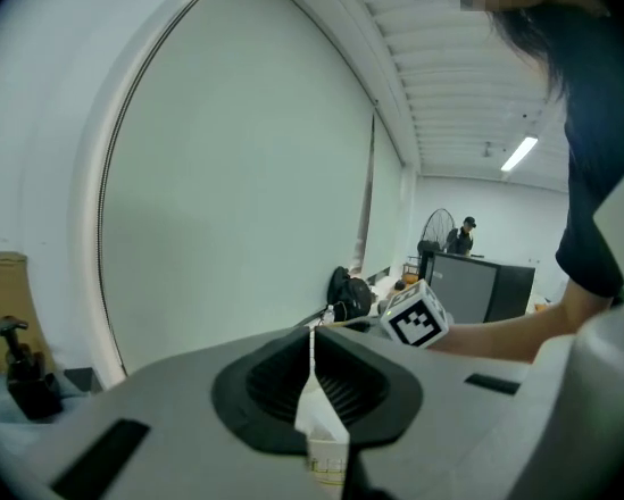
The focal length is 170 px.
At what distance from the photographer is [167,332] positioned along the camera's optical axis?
40.1 centimetres

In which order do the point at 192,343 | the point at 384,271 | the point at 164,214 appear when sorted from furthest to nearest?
the point at 384,271 > the point at 192,343 > the point at 164,214

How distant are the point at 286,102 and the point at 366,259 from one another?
1.557 meters

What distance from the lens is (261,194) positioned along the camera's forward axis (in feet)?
2.085

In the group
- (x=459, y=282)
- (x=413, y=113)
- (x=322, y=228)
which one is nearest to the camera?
(x=459, y=282)

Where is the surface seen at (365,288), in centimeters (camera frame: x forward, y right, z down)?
(136.9, 44.1, 31.7)

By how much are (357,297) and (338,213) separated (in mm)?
645

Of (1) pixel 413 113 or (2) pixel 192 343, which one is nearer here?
(2) pixel 192 343

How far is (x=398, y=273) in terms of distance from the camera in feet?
9.205

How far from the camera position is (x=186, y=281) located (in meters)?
0.450

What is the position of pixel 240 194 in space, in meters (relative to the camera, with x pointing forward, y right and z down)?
(0.560, -0.254, -0.194)

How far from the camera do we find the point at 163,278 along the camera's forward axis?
38.8 centimetres

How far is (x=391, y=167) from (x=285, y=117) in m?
2.015

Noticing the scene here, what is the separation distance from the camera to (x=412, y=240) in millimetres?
3293

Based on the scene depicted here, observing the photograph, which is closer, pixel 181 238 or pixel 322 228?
pixel 181 238

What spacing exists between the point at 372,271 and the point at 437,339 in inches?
76.66

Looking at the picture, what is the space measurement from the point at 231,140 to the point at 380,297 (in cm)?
199.0

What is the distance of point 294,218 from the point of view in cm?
81.3

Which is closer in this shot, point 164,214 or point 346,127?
point 164,214

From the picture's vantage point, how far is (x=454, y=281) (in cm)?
62.9

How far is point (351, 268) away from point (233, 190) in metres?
1.225

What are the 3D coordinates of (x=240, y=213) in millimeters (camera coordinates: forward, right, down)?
(574, -256, -131)

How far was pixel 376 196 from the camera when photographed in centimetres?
174.1
